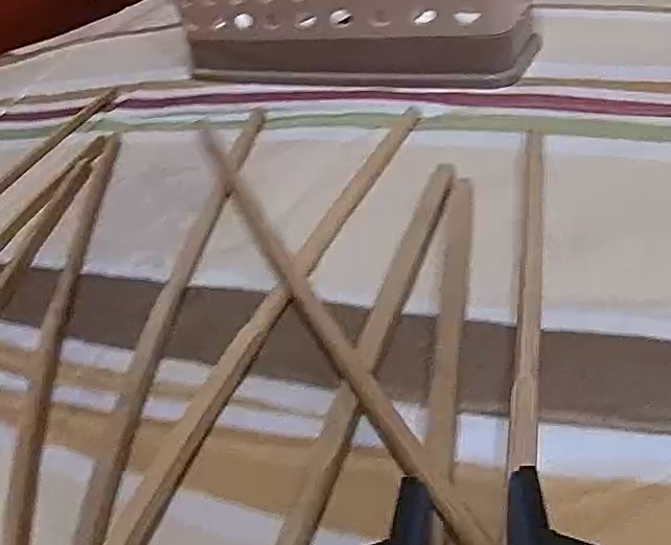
Is it the spot at pixel (448, 404) or the spot at pixel (606, 65) that's closer to the camera? -> The spot at pixel (448, 404)
I need the actual distance from the spot at pixel (82, 111) to the spot at pixel (448, 404), not the on-screen one. In cm, please. -> ~30.2 centimeters
So how far away from us is the spot at pixel (263, 8) in this picture in cm? -> ~28.8 centimeters
distance camera the spot at pixel (458, 411)
In cm, please. -> ~14.8 centimeters
What is the depth value of the spot at pixel (19, 101) in cm? -> ~41.2 centimeters
In the actual world, the spot at pixel (19, 101) is how far from the spot at pixel (263, 8) in cm? -> ~23.0 centimeters
Estimate how far from the lens the spot at pixel (141, 388) is. In cm, please. -> ~17.8 centimeters
Please tell me the depth of the spot at pixel (82, 111) as seen from the camera. In cm, please. -> ~35.5 centimeters
